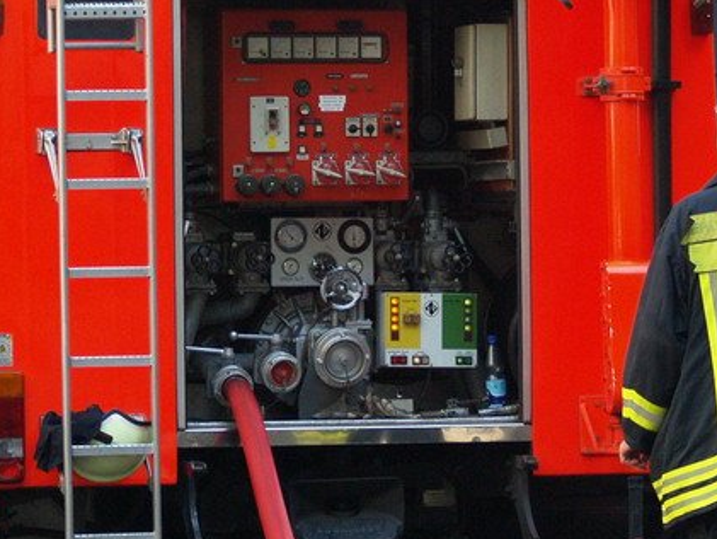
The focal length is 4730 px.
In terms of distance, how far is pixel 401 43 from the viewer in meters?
15.3

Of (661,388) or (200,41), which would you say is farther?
(200,41)

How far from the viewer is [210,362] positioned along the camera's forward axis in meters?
14.9

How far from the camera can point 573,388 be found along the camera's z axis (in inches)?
580

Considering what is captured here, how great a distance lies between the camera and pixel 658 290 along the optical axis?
40.4ft

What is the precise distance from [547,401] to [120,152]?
1562 mm

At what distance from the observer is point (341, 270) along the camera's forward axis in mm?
15340

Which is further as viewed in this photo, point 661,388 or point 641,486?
point 641,486

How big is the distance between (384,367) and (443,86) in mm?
1089

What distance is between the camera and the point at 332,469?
1483cm

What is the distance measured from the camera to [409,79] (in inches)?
614

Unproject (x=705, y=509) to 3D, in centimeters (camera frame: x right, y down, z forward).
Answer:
(89, 61, 1210)

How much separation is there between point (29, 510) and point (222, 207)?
1.36 m

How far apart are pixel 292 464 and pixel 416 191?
4.12ft

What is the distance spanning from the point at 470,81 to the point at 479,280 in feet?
2.61

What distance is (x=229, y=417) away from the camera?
1489cm

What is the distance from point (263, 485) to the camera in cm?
1423

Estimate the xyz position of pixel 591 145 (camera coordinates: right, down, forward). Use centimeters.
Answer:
(73, -39, 1486)

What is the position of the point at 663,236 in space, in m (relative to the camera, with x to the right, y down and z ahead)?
(0.80, -0.09, 12.41)

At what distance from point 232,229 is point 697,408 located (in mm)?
3495
